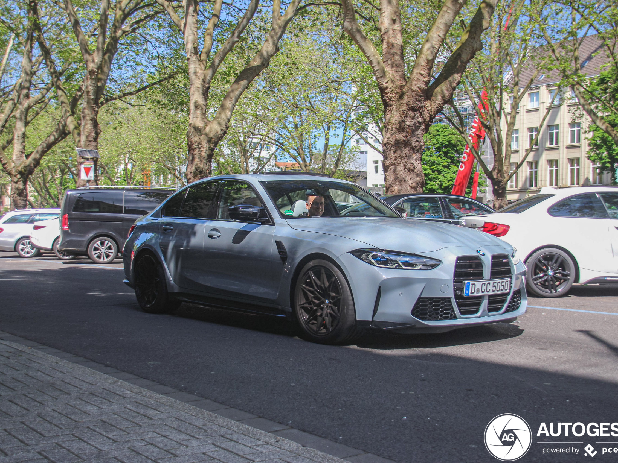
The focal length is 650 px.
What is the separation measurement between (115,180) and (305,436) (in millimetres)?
75029

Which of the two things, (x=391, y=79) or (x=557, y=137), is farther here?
(x=557, y=137)

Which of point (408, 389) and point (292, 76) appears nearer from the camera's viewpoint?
point (408, 389)

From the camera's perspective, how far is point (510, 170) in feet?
218

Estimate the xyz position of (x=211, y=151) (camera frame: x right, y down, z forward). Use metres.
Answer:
(-2.87, -2.37, 19.15)

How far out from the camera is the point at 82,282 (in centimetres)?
1195

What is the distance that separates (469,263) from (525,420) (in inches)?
75.1

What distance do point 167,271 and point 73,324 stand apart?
119 centimetres

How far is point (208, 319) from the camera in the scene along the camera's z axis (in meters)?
7.67

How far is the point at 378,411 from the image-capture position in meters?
3.94

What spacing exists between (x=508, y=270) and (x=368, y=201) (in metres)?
1.84

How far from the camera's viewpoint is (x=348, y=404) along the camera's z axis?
13.4ft

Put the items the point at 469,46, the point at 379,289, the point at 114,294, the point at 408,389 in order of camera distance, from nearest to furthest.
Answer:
the point at 408,389 < the point at 379,289 < the point at 114,294 < the point at 469,46

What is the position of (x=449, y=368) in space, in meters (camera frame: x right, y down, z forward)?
(1.08, 1.05, 4.96)

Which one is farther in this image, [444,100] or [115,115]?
[115,115]

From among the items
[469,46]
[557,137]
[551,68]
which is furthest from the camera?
[557,137]

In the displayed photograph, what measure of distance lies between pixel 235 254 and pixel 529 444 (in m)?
3.86

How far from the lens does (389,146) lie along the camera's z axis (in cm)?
1422

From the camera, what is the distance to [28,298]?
9777 millimetres

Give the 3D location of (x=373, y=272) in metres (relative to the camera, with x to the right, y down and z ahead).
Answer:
(0.53, 0.34, 5.30)

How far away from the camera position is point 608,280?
9.04 meters

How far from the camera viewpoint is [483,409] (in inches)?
155

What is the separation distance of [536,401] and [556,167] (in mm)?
60666
